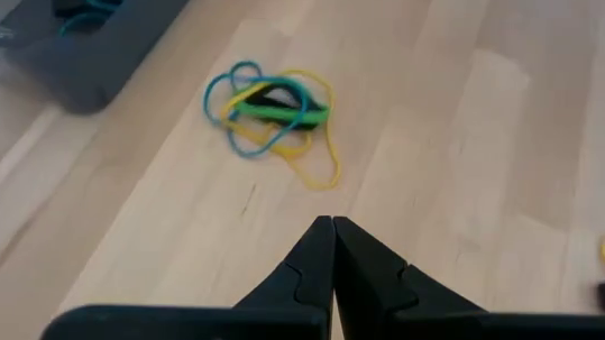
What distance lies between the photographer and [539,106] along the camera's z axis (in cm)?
29.4

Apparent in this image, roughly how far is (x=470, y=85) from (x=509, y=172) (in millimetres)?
76

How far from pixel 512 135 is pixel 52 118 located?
34.3 cm

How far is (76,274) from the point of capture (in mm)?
218

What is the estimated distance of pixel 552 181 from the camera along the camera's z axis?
27.0 centimetres

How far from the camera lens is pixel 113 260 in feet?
0.732

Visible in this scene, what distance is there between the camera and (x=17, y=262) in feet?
0.714

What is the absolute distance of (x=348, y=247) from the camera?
3.30 inches

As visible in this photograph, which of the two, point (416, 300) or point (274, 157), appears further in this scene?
point (274, 157)

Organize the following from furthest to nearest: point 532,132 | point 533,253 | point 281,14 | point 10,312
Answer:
point 281,14, point 532,132, point 533,253, point 10,312

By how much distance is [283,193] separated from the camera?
9.81 inches

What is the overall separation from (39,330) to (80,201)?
0.080 metres

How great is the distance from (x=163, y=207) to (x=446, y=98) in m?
0.227

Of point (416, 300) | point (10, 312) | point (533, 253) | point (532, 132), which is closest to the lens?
point (416, 300)

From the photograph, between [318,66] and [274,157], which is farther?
[318,66]

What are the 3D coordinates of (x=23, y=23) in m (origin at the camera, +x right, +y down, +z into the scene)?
(-0.225, -0.118, 0.280)

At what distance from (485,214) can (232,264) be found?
175 mm

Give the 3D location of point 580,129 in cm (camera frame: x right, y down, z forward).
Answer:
(21.5, -3.1, 28.9)

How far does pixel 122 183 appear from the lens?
242mm

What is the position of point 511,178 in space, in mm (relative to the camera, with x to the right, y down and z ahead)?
(150, 7, 267)

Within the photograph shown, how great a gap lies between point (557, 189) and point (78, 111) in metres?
0.351

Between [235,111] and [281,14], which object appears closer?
[235,111]

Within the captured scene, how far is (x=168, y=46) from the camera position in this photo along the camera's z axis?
0.944ft
